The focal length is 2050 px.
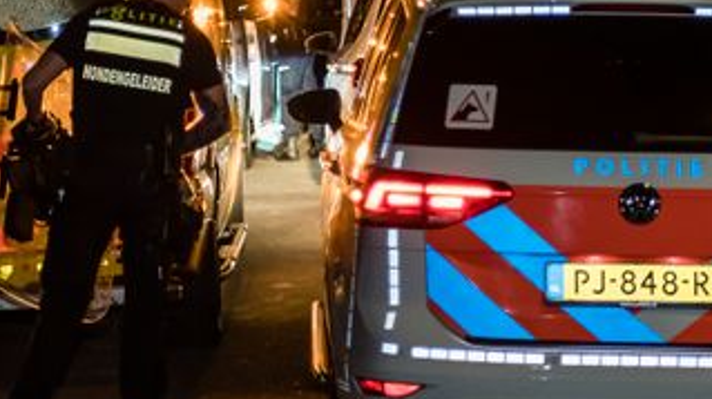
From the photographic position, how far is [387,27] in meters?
7.55

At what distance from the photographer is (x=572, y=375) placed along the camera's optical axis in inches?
238

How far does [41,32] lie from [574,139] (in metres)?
2.85

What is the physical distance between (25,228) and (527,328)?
1.98 metres

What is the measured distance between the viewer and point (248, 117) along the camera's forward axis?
12.9 meters

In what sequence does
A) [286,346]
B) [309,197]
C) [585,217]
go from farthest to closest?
1. [309,197]
2. [286,346]
3. [585,217]

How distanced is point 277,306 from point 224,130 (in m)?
3.52

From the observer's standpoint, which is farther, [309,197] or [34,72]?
[309,197]

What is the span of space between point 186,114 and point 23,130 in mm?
866

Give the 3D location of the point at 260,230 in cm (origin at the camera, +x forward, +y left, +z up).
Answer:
(1353, 63, -21)

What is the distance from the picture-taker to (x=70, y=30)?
6787mm

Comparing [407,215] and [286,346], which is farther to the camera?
[286,346]

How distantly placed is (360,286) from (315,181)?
10.7 meters

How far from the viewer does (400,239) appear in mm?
6068

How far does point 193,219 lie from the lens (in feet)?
23.5

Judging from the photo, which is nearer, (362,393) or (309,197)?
(362,393)

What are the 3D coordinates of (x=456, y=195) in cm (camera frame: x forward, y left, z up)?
(603, -30, 1)

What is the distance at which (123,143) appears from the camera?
22.1 ft

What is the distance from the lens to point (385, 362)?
6102 millimetres

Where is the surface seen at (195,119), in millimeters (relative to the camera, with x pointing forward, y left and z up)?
(7446, 585, 292)

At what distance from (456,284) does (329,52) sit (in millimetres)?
7512

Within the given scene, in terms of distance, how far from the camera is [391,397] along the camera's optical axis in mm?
6142

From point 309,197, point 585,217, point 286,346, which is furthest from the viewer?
point 309,197
